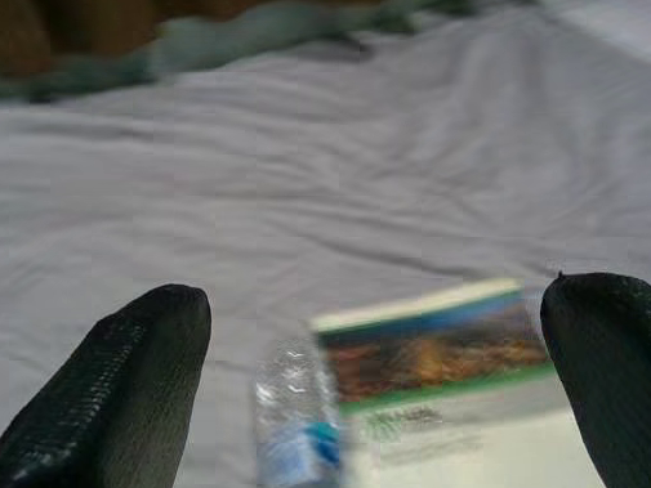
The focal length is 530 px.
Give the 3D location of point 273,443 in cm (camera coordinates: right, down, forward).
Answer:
(-3.6, 14.0, 36.4)

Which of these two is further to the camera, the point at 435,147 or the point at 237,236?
the point at 435,147

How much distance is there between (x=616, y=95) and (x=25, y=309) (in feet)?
2.751

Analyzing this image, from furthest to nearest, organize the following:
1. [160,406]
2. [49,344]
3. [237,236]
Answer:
[237,236] → [49,344] → [160,406]

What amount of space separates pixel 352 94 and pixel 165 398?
0.797 meters

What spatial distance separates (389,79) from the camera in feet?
2.801

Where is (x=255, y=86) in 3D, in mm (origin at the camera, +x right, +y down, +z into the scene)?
(-111, -252, 852)

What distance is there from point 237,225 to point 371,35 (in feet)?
1.838

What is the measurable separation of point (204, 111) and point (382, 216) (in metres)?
0.365

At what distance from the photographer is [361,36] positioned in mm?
969

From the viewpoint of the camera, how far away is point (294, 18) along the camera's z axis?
0.932m

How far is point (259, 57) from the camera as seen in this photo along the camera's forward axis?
3.023 ft

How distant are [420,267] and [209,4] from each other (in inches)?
23.14

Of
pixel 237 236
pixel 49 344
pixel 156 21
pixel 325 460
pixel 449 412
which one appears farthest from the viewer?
pixel 156 21

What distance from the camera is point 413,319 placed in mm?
474

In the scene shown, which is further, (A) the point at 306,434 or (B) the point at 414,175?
(B) the point at 414,175

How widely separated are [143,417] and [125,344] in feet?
0.033

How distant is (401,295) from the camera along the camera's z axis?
0.501m

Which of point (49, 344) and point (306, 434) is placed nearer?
point (306, 434)

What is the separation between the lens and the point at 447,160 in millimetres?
680

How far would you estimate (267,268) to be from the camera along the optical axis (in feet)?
1.770

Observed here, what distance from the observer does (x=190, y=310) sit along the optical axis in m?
0.094

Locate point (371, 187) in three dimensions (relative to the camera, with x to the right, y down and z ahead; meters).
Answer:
(0.057, -0.069, 0.639)
